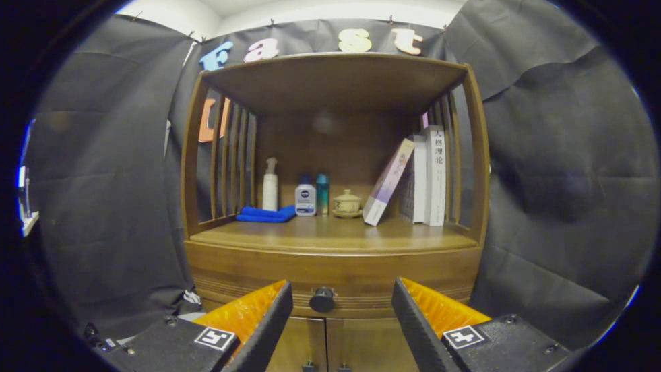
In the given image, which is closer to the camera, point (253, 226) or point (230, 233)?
point (230, 233)

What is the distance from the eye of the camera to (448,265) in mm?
290

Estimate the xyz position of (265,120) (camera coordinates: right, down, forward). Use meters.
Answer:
(-0.220, -0.253, 0.681)

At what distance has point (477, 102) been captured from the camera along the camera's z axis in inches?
11.44

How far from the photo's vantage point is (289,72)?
1.250ft

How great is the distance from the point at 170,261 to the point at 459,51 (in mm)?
2137

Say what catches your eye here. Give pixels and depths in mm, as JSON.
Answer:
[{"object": "drawer", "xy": [337, 282], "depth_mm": 309}, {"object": "leaning book", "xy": [389, 182], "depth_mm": 479}, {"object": "spray bottle", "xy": [271, 184], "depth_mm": 635}]

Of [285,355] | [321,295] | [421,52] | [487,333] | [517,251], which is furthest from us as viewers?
[421,52]

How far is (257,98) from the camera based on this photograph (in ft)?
1.675

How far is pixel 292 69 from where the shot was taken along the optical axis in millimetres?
367

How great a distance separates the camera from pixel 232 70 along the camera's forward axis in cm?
34.1

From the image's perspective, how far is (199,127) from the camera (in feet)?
1.224

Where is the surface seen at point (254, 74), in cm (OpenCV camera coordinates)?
(-16.2, -26.8, 37.5)

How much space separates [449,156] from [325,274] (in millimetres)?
386

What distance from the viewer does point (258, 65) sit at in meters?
0.337

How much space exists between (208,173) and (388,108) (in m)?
0.954

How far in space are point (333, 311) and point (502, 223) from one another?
82.1cm

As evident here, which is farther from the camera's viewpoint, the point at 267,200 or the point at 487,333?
the point at 267,200
